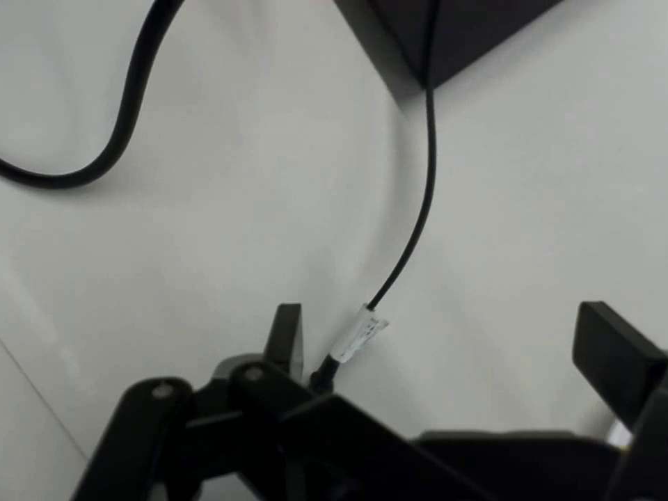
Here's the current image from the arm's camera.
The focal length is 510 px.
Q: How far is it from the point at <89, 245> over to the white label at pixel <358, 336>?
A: Around 167 mm, point to point.
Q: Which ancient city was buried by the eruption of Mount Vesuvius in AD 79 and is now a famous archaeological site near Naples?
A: Pompeii
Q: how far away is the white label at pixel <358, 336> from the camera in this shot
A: The white label at pixel <358, 336> sits about 289 mm away.
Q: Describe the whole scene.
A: The view looks onto a plain whitish surface, with the black fingers and linkages of a gripper along the bottom. A thin black cable with a white tag runs down from a dark, box-shaped object at the top, and a thicker black cable curves through the upper left. A thin seam line crosses the surface at the lower left.
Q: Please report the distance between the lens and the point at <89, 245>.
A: Its depth is about 305 mm.
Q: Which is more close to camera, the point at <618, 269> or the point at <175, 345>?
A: The point at <618, 269> is nearer.
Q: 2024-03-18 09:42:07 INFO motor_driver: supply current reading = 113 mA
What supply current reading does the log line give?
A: The log line gives a supply current of 113 mA.
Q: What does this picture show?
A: A black gripper is seen over a pale surface with black cables, one of them tagged, and part of a dark boxy object at the top.
